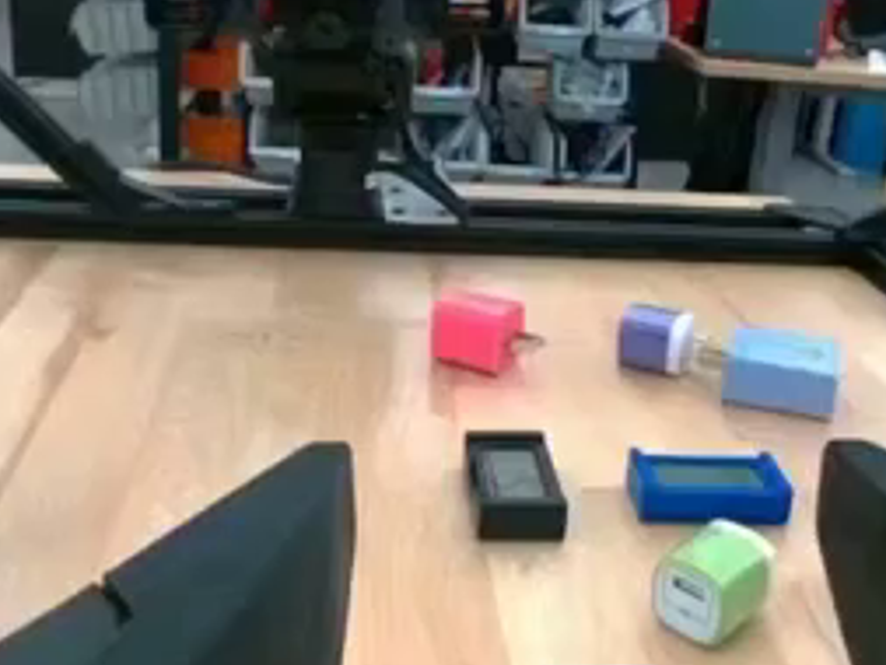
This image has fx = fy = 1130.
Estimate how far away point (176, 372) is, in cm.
55.2
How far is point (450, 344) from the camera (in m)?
0.577
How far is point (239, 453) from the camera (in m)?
0.479
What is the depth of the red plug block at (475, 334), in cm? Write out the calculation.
True size: about 4.6 cm
Edges: (432, 334), (523, 334)
Size in pixels = 523 - 432 = 91 px
Distance = focal length * true size / size in pixels = 1130 * 4.6 / 91 = 57.1 cm
